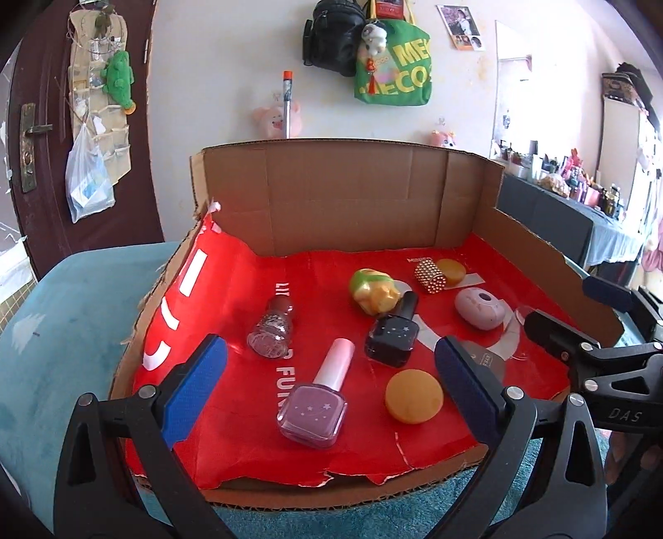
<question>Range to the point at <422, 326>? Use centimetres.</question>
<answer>20.7 cm</answer>
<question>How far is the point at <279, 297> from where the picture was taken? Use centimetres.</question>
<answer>20.6 cm</answer>
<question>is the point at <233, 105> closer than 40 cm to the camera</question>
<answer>no</answer>
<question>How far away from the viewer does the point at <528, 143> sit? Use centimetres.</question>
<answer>103.4 cm</answer>
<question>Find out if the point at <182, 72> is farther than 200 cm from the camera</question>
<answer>no</answer>
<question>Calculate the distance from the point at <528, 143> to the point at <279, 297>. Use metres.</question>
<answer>1.645 m</answer>
